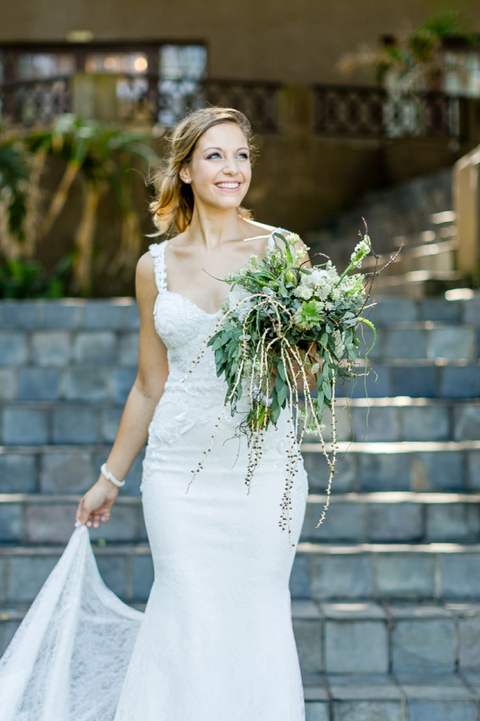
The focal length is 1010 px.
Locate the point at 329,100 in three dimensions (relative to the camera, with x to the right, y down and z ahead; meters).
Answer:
(1.14, -3.34, 13.16)

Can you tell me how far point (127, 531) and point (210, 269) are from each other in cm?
184

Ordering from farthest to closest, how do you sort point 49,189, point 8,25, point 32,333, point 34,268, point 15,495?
1. point 8,25
2. point 49,189
3. point 34,268
4. point 32,333
5. point 15,495

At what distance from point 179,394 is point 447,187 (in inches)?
289

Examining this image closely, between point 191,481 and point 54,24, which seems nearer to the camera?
point 191,481

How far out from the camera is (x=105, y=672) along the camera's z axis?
3.14 m

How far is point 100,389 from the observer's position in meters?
5.29

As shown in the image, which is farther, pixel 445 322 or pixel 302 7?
pixel 302 7

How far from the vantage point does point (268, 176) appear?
12.5 m

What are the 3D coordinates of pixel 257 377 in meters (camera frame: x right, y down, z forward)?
(0.05, 0.05, 2.59)

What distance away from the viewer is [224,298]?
2.85m

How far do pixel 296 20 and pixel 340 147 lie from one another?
2.86 meters

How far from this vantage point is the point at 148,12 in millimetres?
14452

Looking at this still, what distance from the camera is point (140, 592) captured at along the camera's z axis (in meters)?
4.10

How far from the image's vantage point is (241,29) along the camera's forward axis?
47.8ft

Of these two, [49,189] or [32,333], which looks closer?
[32,333]

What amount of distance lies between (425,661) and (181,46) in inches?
480

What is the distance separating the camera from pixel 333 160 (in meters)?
12.8

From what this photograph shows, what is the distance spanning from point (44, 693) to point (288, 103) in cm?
1064

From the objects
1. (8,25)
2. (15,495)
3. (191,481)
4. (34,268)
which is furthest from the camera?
(8,25)

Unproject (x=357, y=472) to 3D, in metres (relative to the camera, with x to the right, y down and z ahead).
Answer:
(0.55, 0.52, 4.69)

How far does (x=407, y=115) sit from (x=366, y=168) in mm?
1325

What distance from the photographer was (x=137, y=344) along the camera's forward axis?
5.67 meters
